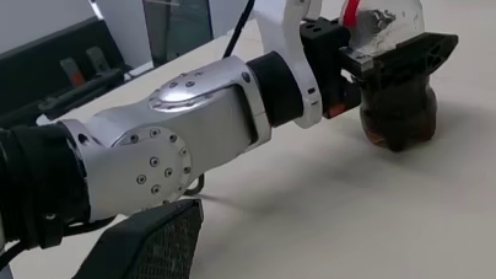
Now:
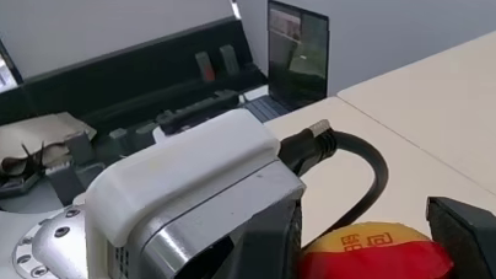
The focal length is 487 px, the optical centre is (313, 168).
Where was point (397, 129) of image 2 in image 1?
hidden
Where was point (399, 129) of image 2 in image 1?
hidden
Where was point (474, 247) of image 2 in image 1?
on the gripper
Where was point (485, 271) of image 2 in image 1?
on the gripper
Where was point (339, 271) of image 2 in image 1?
on the gripper
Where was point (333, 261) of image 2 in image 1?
on the gripper
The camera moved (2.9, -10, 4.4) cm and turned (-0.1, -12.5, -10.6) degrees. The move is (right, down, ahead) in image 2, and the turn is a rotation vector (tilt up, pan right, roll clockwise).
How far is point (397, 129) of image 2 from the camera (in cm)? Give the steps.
Same point in image 1: hidden, so can't triangulate
Depth ≈ 58.2 cm
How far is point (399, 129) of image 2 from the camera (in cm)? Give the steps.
Same point in image 1: hidden, so can't triangulate
Depth ≈ 58.0 cm
